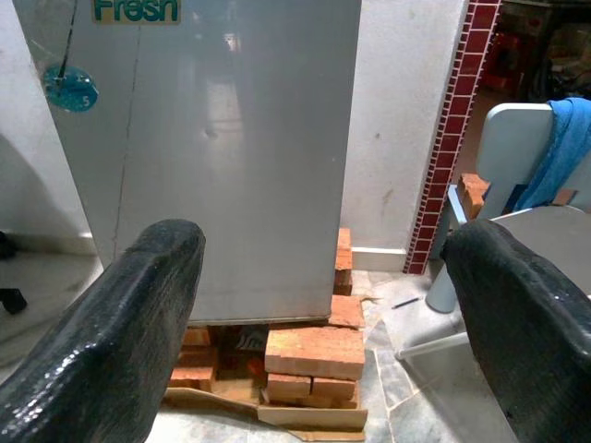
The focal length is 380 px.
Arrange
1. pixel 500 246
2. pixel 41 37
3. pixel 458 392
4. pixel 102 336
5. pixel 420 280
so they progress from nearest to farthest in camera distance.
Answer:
pixel 102 336 → pixel 500 246 → pixel 41 37 → pixel 458 392 → pixel 420 280

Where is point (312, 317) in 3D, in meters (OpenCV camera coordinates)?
(0.039, 0.220, 0.817)

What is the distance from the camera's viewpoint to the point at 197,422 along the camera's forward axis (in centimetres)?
83.7

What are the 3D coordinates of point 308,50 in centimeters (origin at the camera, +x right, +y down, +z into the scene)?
(2.0, -23.8, 52.1)

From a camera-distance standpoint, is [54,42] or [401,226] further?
[401,226]

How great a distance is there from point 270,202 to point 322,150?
13.0 cm

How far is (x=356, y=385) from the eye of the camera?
0.86m

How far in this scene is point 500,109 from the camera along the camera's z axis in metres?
0.78

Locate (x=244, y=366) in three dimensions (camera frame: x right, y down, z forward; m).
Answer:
(-0.129, 0.382, 0.943)

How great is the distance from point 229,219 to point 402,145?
59.4cm

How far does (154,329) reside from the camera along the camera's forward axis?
0.07m

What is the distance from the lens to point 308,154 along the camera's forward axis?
1.990 feet

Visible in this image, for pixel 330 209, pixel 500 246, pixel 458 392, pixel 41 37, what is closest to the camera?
pixel 500 246

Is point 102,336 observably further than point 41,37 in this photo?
No

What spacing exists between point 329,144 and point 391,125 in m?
0.47

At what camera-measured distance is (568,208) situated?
2.818 feet

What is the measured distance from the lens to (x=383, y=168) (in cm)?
106.9

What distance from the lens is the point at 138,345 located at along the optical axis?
6.4 centimetres

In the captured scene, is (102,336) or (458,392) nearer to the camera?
(102,336)

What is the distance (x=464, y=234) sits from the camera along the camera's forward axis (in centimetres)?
9.4

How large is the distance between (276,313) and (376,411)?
348mm

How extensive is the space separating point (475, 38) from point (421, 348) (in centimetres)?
74.7

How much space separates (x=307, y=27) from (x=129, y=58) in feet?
0.82
